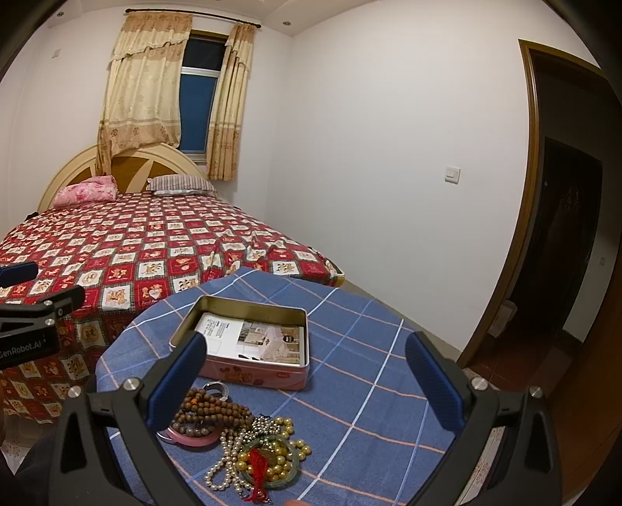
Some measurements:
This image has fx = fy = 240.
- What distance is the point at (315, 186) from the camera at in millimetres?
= 2044
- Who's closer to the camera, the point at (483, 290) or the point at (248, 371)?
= point at (248, 371)
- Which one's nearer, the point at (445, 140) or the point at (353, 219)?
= point at (445, 140)
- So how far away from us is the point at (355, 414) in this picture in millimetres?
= 274
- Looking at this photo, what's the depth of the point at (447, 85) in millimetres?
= 947
